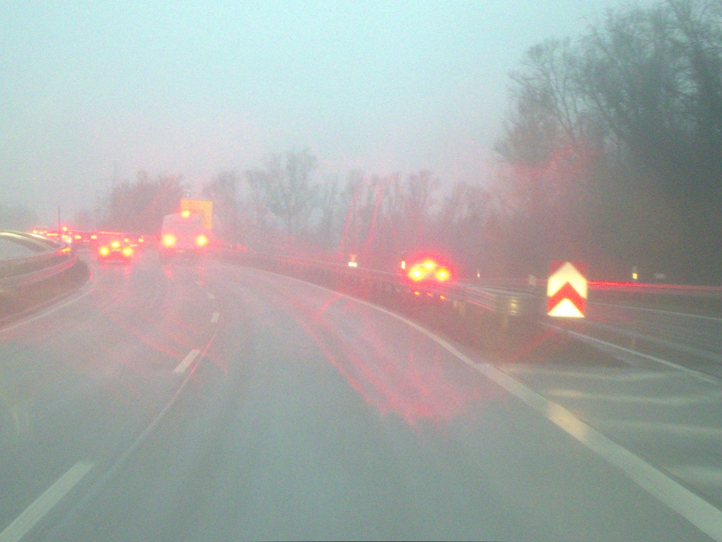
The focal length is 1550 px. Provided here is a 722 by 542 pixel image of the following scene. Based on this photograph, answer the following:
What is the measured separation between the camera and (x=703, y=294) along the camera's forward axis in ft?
68.3

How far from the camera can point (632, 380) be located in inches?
824

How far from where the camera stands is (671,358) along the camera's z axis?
20839 mm

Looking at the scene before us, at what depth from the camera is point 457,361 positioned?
832 inches

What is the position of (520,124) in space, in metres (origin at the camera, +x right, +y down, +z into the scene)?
(2.18, -1.98, 21.08)

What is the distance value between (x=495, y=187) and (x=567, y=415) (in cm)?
325

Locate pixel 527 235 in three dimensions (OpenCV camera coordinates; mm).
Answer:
(2277, -485, 21151)

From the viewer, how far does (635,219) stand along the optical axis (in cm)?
2098

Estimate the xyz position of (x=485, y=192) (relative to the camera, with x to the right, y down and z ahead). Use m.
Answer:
(1.70, -1.07, 21.17)

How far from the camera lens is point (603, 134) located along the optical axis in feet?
69.1

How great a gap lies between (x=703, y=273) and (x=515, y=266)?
252 cm

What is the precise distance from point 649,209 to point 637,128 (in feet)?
3.58

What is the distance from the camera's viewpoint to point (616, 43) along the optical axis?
20.8 metres

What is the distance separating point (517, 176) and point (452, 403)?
10.5 ft

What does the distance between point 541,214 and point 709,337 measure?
2.79 meters

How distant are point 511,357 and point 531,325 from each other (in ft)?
1.69

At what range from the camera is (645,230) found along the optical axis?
20.9 metres

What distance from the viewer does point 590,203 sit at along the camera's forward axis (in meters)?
21.1
